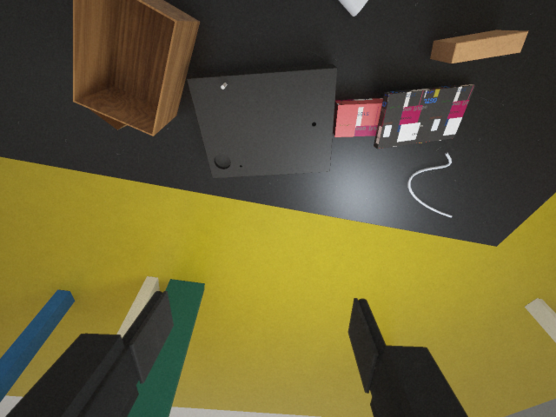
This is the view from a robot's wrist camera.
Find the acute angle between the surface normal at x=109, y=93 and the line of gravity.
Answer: roughly 90 degrees
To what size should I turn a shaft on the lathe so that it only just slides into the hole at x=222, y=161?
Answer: roughly 29 millimeters
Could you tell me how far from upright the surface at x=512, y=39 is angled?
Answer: roughly 89 degrees
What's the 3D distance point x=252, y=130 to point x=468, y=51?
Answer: roughly 301 millimeters
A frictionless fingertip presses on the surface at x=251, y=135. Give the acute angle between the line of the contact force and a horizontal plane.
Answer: roughly 90 degrees
